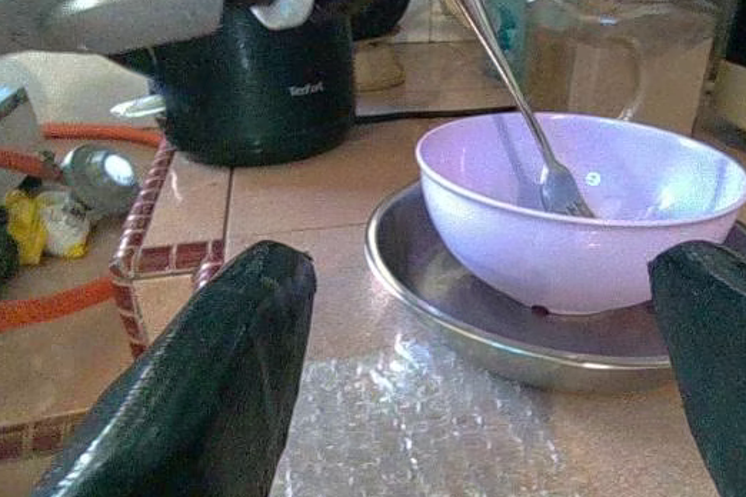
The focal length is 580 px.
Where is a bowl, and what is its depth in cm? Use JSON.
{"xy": [660, 189], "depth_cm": 28.3}
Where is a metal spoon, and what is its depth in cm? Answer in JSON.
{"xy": [562, 199], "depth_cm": 29.9}
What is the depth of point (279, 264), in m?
0.089
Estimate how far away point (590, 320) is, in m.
0.242
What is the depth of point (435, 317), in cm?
20.6
